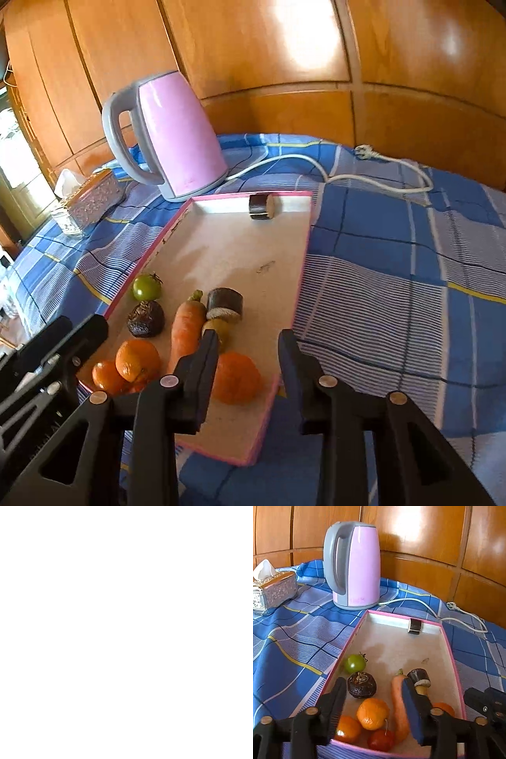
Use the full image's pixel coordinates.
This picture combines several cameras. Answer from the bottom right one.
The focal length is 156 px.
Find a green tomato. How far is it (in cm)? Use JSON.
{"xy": [355, 662], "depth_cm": 22.6}
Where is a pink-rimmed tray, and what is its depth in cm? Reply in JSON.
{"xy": [448, 646], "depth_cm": 27.9}
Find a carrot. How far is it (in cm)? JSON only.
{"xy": [398, 707], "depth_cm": 18.0}
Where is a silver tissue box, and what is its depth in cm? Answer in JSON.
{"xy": [272, 590], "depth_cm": 37.2}
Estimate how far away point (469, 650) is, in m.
0.331
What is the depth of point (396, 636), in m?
0.336
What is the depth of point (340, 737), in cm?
13.8
